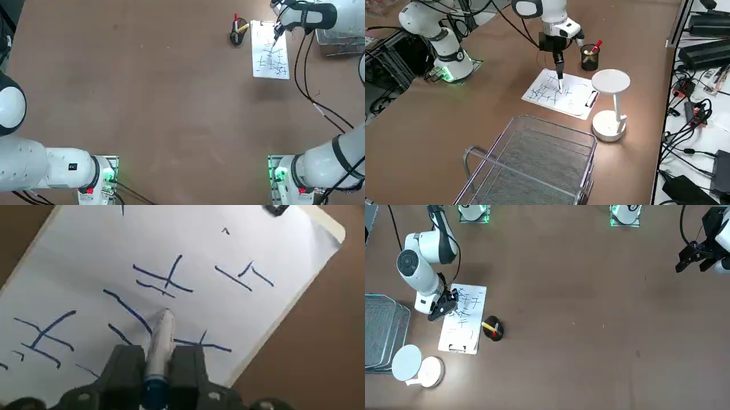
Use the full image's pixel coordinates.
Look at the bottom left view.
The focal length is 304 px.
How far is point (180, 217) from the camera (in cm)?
25.8
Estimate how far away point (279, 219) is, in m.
0.264
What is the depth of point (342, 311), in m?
0.286
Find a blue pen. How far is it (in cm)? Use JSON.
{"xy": [161, 350], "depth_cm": 15.1}
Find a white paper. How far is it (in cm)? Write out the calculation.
Position in the image: (106, 240)
Edge pixels: (46, 221), (252, 359)
Apparent span = sqrt((252 - 46)^2 + (359 - 221)^2) = 248 px
Actual span ≈ 22.2 cm
Depth = focal length * actual span / apparent span = 304 * 22.2 / 248 = 27.2 cm
